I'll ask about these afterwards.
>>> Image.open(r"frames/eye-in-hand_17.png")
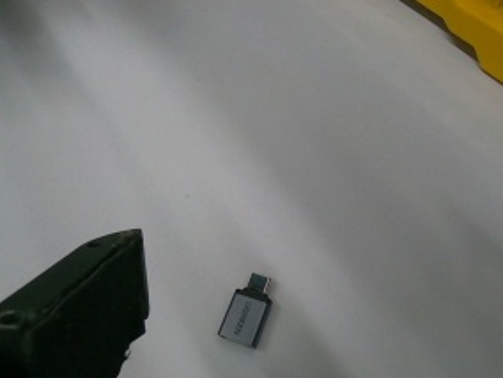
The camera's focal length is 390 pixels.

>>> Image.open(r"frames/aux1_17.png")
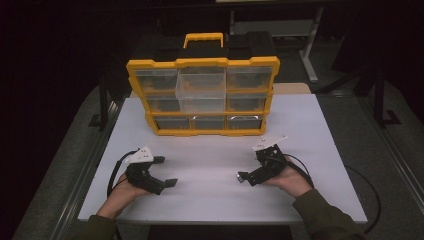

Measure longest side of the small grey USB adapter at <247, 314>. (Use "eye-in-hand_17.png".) Roughly 2.6 centimetres at its longest.
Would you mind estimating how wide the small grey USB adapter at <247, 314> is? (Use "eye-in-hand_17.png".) Close to 1.5 centimetres.
